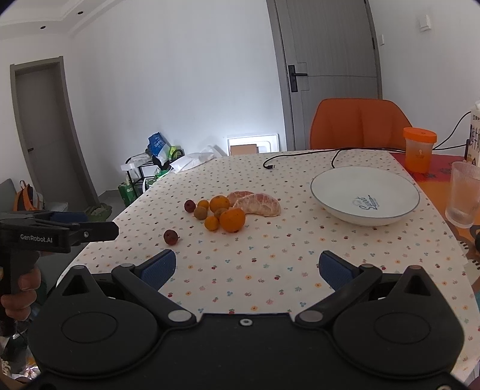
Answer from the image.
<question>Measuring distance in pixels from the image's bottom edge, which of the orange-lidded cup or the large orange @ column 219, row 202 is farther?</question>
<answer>the orange-lidded cup</answer>
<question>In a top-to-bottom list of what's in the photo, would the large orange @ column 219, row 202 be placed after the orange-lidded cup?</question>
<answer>yes</answer>
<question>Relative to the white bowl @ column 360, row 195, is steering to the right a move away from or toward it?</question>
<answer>toward</answer>
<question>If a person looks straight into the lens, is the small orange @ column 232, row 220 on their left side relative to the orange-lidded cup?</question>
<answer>no</answer>
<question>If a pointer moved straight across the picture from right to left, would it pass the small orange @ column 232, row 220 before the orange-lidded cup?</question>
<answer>no</answer>
